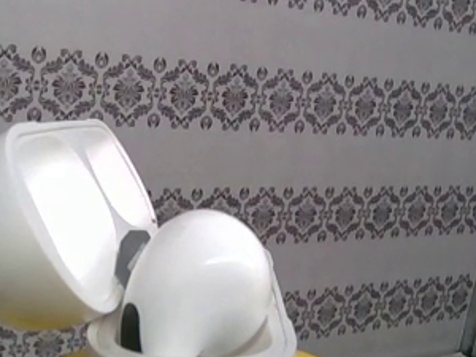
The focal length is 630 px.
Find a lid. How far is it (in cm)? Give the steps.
Pixel: (46, 214)
Endpoints: (0, 137), (91, 320)
Apparent span = sqrt((91 - 0)**2 + (320 - 137)**2) = 204 px
Real span ~ 2.4 cm
Depth = focal length * real span / apparent span = 630 * 2.4 / 204 = 7.4 cm
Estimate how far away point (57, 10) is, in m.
0.564
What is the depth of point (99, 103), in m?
0.602
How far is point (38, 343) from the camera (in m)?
0.636
